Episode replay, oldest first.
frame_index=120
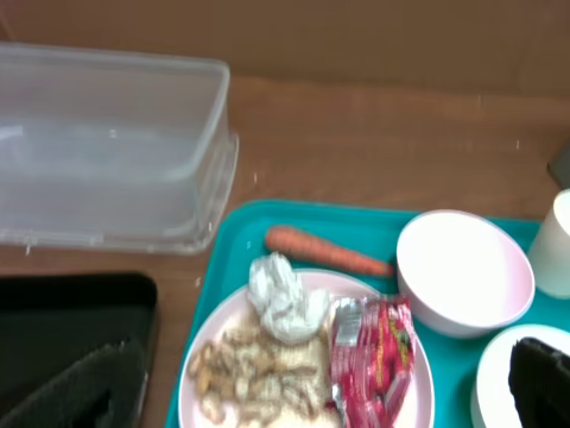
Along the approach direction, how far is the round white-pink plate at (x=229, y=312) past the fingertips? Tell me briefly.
Close to 18.2 centimetres.
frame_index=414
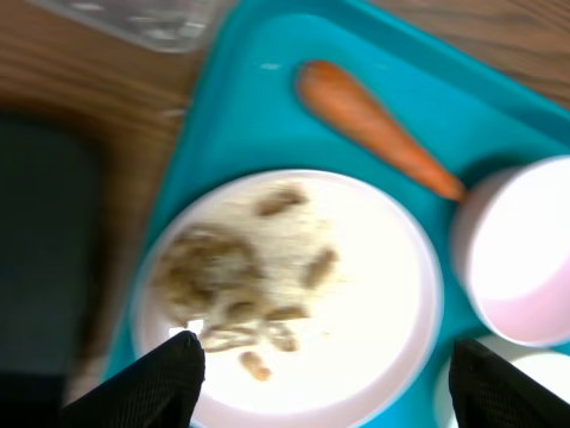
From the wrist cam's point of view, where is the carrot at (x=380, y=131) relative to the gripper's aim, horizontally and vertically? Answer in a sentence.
Adjust 3.0 centimetres right and 1.9 centimetres up.
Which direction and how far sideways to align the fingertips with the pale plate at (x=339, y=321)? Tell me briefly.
0.8 centimetres right.
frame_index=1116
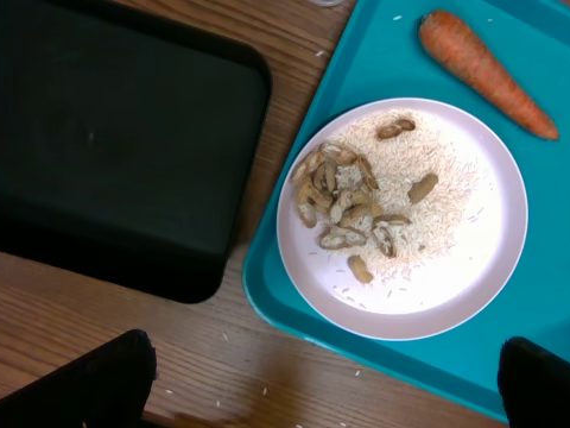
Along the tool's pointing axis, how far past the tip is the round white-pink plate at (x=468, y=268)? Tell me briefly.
18.9 centimetres in the pointing direction.
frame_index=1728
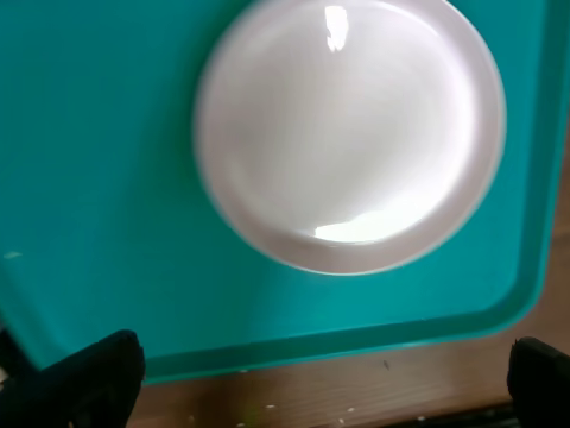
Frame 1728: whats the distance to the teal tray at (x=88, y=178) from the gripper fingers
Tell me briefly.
Estimated at 22.6 centimetres.
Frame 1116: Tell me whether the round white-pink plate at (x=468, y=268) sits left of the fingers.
nope
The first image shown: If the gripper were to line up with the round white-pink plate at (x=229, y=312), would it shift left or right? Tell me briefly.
Left, no doubt.
